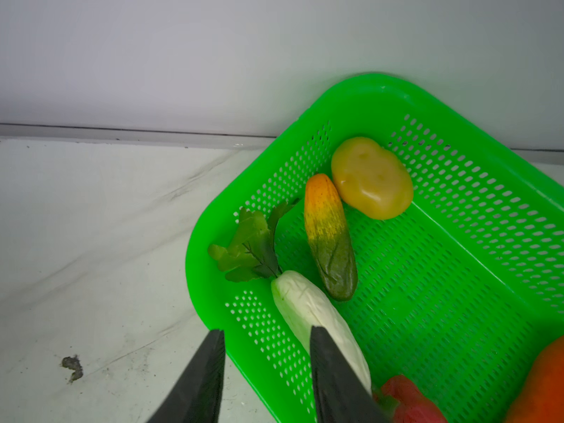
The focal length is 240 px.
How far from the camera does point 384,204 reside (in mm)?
247

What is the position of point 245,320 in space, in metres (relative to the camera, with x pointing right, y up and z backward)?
(-0.033, -0.089, -0.208)

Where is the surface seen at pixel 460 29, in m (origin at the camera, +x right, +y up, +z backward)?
(0.133, 0.128, -0.185)

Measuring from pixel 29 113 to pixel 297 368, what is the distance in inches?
19.24

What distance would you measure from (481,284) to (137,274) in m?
0.396

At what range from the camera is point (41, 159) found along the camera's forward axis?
32.8 cm

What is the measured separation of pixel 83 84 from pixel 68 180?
0.446 feet

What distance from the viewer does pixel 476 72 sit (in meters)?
0.223

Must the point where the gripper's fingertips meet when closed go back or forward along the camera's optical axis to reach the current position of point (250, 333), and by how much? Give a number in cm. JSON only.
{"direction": "forward", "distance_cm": 10.7}

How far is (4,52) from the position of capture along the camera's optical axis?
0.224 m

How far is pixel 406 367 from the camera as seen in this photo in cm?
25.8

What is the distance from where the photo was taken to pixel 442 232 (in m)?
0.288

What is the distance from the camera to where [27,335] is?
273 mm

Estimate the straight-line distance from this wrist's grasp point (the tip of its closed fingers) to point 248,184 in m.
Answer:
0.141

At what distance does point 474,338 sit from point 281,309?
200 mm

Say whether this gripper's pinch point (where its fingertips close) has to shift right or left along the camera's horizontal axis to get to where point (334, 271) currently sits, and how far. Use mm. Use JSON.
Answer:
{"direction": "right", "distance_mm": 58}

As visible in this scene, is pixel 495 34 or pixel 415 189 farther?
pixel 415 189

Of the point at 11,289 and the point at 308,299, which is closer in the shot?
the point at 308,299

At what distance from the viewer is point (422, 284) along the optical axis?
27.7 centimetres

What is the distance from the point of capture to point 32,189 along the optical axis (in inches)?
12.49

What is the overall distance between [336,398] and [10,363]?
0.416m

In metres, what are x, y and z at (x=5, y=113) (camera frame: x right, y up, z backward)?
(-0.427, 0.141, -0.328)

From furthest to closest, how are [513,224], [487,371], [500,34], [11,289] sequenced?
[11,289] > [487,371] > [513,224] > [500,34]

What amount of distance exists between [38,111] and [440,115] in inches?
20.15

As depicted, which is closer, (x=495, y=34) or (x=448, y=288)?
(x=495, y=34)

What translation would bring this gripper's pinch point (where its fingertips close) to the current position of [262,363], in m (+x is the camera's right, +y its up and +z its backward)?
(-0.008, -0.063, -0.092)

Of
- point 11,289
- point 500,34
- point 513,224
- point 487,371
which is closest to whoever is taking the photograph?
point 500,34
